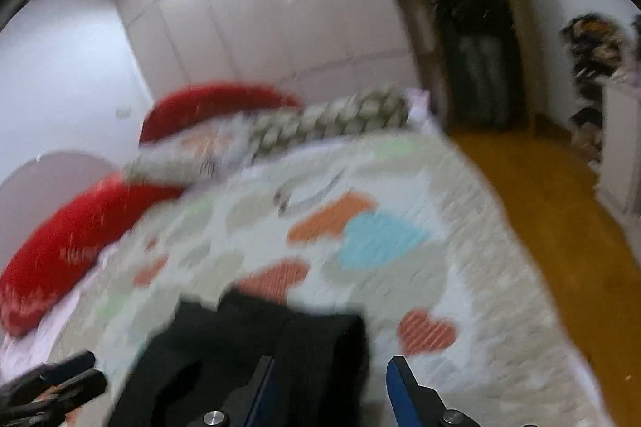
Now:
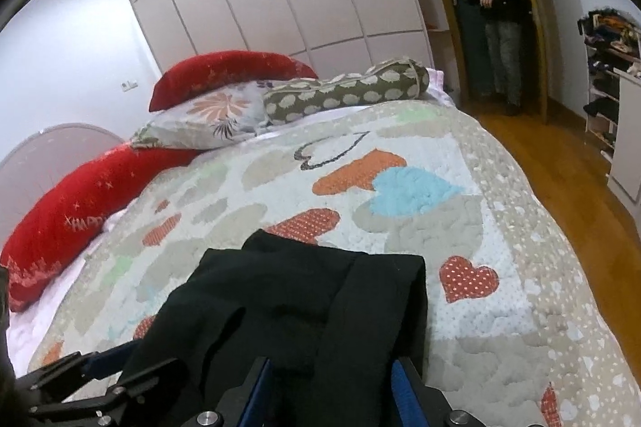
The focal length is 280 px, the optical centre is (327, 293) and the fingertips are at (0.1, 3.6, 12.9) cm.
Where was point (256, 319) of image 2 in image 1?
[213, 371]
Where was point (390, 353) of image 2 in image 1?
[322, 404]
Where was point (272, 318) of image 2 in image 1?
[228, 370]
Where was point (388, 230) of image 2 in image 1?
[354, 282]
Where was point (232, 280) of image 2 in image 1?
[193, 335]
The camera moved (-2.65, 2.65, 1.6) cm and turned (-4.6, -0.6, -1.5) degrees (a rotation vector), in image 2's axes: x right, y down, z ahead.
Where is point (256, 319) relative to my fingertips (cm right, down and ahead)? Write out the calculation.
In image 1: (213, 371)
Lens distortion: too large to triangulate
Depth by eye ≈ 16.7 cm
Right of the camera ≈ -4.4 cm
Down from the camera ≈ 1.6 cm
Offset = (right, down, depth) − fingertips = (-4.4, 1.6, 16.7) − (0.1, 3.6, 12.9) = (-4.5, -2.0, 3.8) cm
Would closing now pinch that exact spot? no
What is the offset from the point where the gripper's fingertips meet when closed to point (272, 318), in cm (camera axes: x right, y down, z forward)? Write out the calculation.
In image 1: (228, 370)
Lens distortion: too large to triangulate
Depth by eye ≈ 16.6 cm
Right of the camera = (x − centre x) × depth / focal length = (272 − 327) × 16.6 / 280 = -3.3 cm
Down from the camera = (y − centre y) × depth / focal length = (318 − 293) × 16.6 / 280 = 1.5 cm
Offset = (right, down, depth) − fingertips = (-3.3, 1.5, 16.6) − (0.1, 3.6, 12.9) = (-3.4, -2.1, 3.7) cm
Would closing now pinch that exact spot? no
